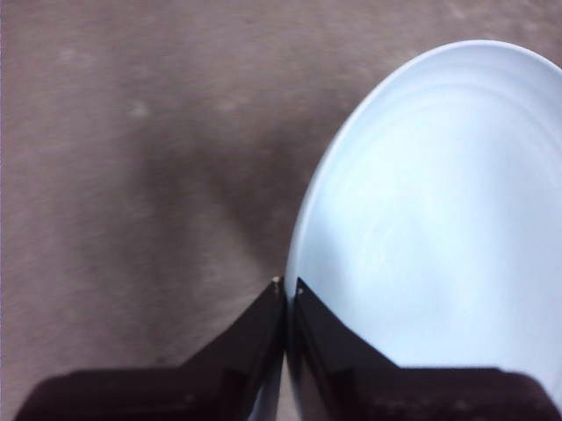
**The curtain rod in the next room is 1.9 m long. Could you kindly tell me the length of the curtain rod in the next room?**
1.9 m

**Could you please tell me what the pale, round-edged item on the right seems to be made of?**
Possibly plastic or ceramic

**In this picture, how far from the camera is the plate located at (439, 220), in cm? Return JSON.**
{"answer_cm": 18.1}

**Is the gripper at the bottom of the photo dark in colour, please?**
Yes, it is.

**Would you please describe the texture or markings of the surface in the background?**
The brownish surface looks mottled, with small lighter specks scattered across it.

